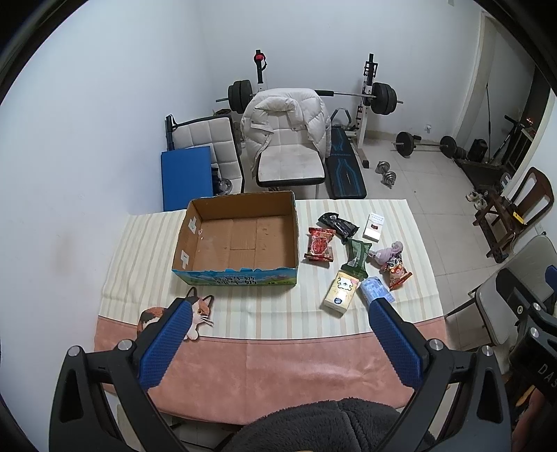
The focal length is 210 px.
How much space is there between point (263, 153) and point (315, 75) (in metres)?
1.123

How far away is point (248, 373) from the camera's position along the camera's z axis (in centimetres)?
45.9

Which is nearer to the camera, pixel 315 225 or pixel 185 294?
pixel 185 294

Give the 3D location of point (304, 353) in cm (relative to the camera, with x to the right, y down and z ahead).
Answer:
(6.3, 30.1, 48.5)

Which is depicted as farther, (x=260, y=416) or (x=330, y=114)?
(x=330, y=114)

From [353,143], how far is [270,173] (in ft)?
4.280

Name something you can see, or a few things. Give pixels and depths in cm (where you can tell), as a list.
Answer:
- open cardboard box (240, 243): 66.5 cm
- cat-shaped mat (194, 328)
- bench (279, 365): 47.0 cm

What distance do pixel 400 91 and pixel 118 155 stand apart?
2.560 metres

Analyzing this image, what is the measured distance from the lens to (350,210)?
72.8 cm

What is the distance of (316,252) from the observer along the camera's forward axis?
2.015 feet

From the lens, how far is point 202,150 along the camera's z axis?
1.073 metres

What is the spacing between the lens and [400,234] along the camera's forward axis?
0.656 m

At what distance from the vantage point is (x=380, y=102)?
1468mm

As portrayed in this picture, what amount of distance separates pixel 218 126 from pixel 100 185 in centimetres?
70.9

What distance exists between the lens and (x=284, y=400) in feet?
1.366

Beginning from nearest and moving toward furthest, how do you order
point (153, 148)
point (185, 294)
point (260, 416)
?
point (260, 416), point (185, 294), point (153, 148)

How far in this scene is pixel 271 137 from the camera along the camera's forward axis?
1.410m

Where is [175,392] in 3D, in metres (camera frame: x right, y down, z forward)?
(-0.289, 0.432, 0.416)
